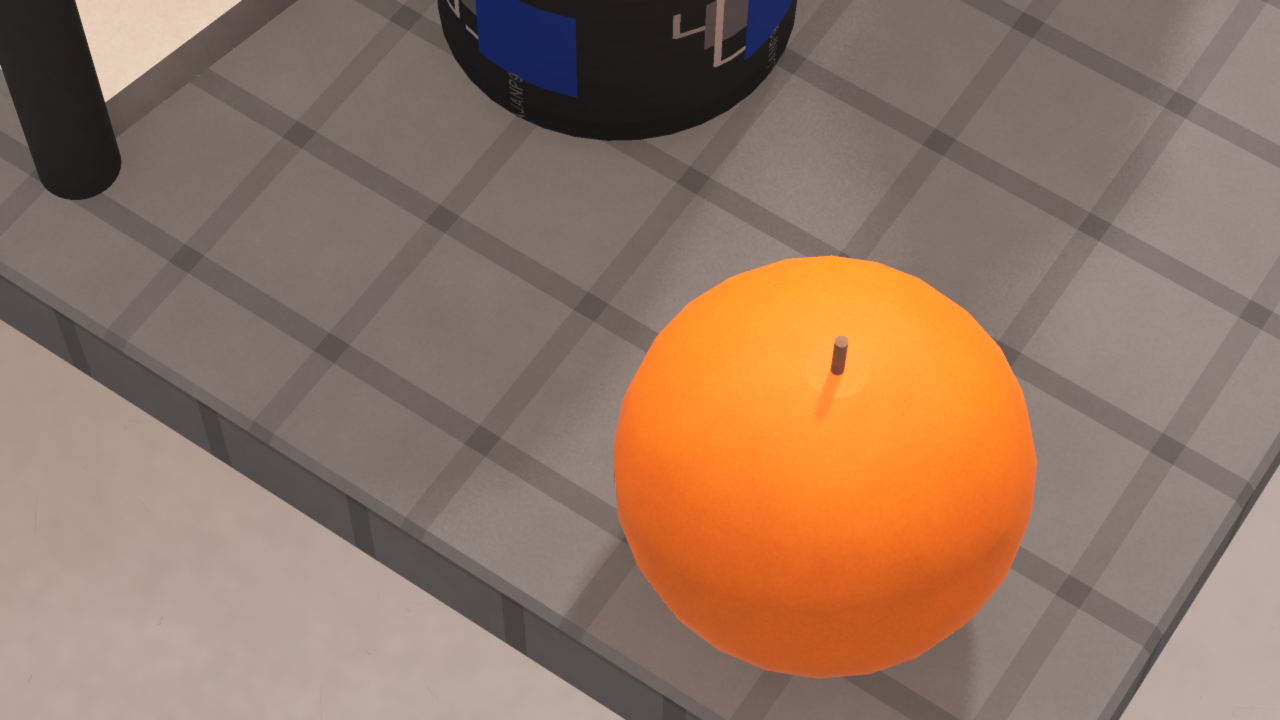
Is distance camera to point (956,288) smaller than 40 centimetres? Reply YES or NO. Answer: NO
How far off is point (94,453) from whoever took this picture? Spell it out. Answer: one hundred fifty-eight centimetres
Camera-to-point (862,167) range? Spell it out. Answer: fifty-nine centimetres
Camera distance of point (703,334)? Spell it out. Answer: forty-nine centimetres
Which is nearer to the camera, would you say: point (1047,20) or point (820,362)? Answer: point (820,362)
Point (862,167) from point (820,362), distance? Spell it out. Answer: twelve centimetres
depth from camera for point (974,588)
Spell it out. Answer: forty-eight centimetres
